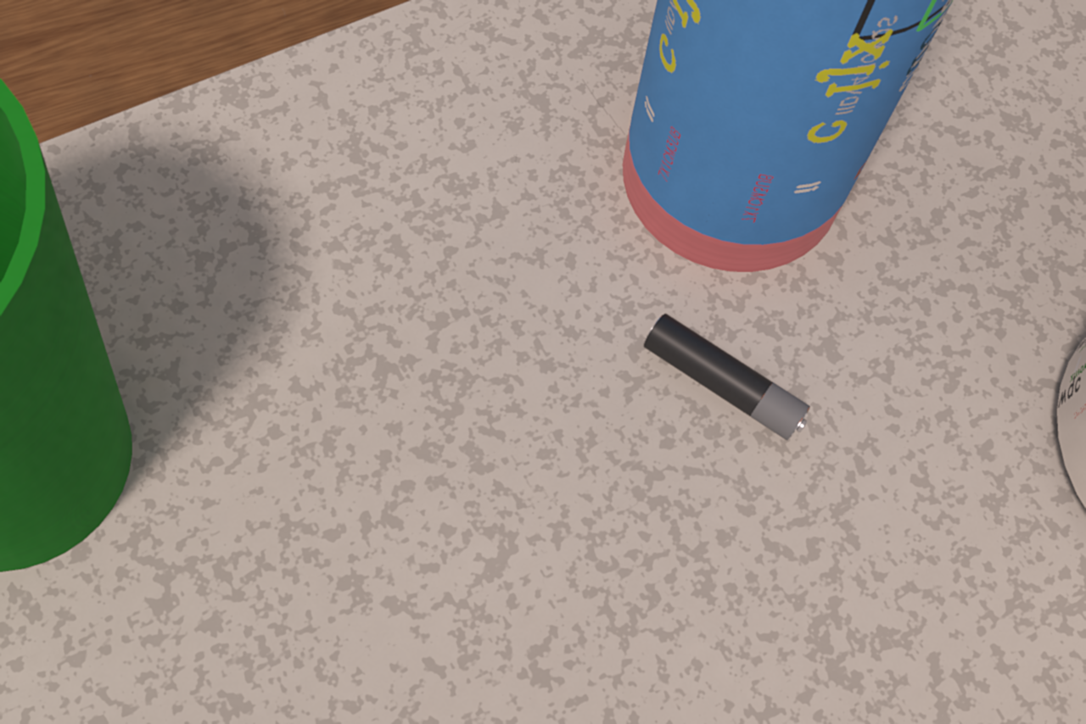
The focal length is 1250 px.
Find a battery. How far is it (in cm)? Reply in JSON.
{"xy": [726, 376], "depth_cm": 31.2}
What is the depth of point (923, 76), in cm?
36.8
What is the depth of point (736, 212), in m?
0.31
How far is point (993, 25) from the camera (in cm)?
37.8
